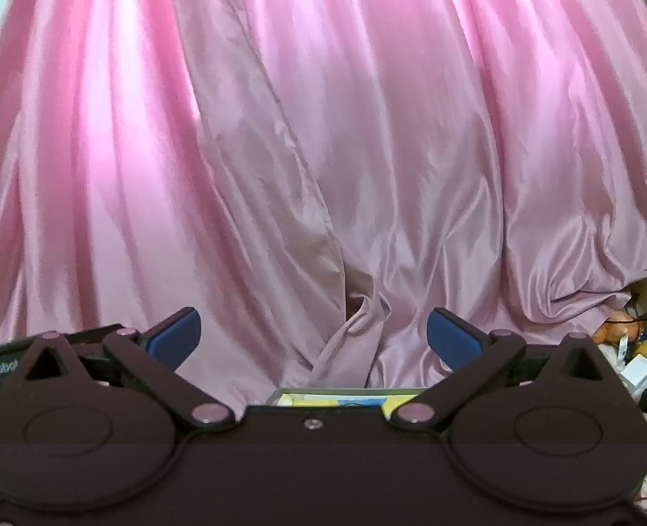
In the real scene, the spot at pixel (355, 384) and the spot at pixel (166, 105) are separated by 676 millimeters, point to point.
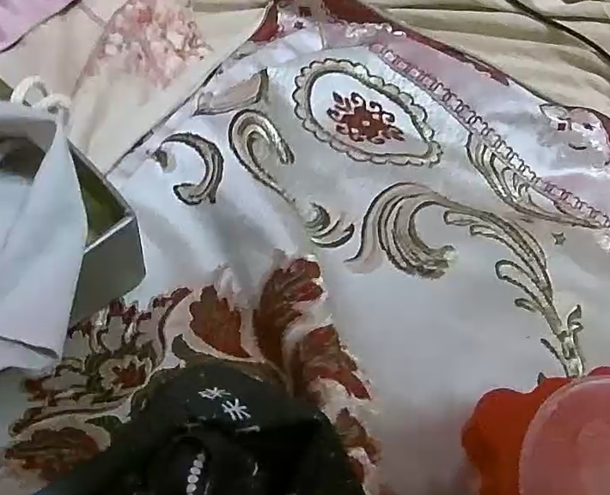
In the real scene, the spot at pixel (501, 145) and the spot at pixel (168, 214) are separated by 183 millimeters, point to point.
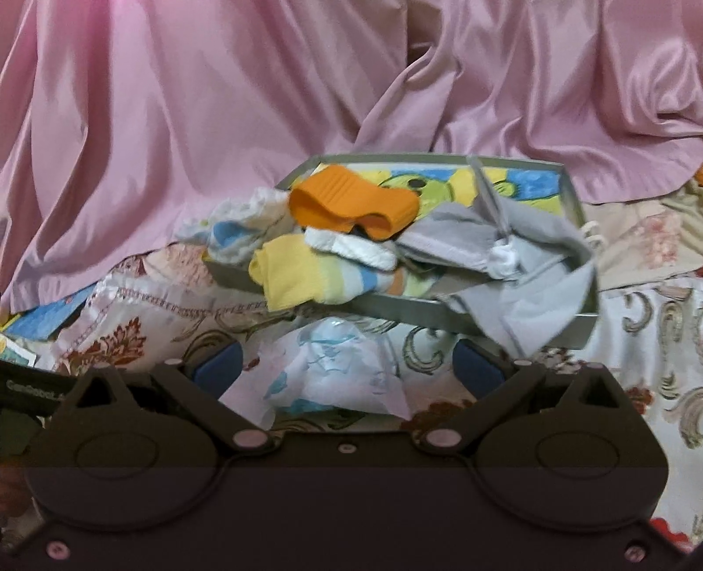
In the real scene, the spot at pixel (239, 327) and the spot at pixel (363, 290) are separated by 128 millimeters, point to point.
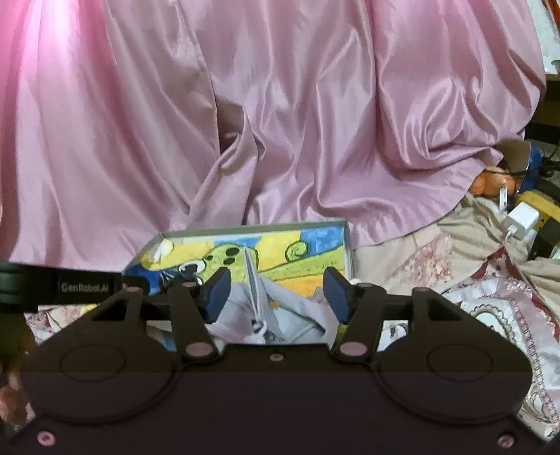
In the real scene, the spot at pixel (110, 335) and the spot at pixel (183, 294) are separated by 33 millimeters, point to point.
